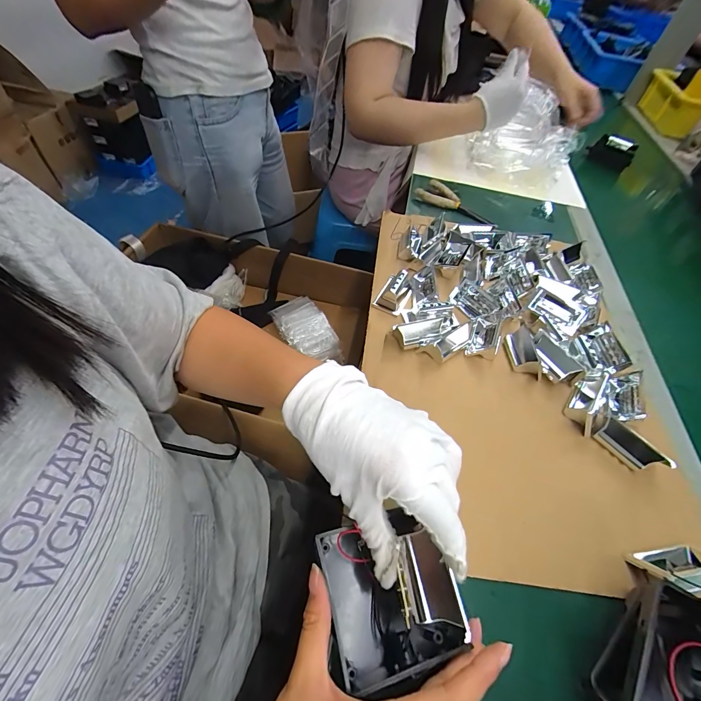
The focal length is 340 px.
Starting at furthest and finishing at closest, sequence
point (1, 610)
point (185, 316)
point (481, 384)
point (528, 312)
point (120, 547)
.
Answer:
point (528, 312) → point (481, 384) → point (185, 316) → point (120, 547) → point (1, 610)

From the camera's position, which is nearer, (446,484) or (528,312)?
(446,484)

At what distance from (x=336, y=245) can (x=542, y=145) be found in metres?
0.60

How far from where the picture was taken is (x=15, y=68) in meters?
1.59

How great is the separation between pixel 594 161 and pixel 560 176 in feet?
0.91

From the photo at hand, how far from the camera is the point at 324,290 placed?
830 millimetres

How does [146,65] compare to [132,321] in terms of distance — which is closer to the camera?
[132,321]

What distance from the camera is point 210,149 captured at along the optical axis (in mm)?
653

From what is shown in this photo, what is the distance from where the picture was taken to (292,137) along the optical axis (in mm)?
1660

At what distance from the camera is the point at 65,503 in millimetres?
175

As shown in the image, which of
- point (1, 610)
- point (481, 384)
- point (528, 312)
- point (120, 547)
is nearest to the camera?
point (1, 610)

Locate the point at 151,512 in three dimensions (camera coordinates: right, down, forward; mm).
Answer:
(-129, 106, 222)

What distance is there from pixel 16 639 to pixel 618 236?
1.29 metres

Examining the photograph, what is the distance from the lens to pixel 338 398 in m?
0.23

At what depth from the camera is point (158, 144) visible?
66.1 centimetres

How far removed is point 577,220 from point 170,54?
77.5cm

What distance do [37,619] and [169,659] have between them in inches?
5.33

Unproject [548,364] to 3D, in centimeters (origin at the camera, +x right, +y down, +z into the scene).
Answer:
(22.1, 1.6, 38.0)

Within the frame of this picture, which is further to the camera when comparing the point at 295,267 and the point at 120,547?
the point at 295,267

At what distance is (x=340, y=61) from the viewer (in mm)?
703

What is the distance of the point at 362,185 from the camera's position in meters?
0.94

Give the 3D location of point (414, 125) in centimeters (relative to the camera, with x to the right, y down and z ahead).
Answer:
(13.0, -45.6, 69.1)

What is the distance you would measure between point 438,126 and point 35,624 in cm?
84.7
